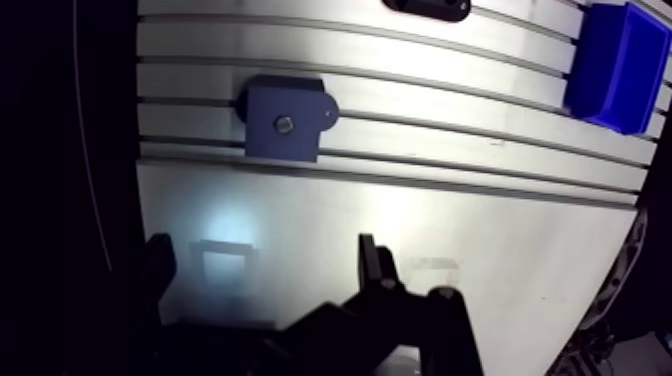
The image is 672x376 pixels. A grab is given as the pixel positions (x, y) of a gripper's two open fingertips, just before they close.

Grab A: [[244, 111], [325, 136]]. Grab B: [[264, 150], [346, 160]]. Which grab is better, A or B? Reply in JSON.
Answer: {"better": "A", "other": "finger_hits_object"}

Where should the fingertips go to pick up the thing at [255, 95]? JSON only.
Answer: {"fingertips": [[243, 113], [328, 120]]}

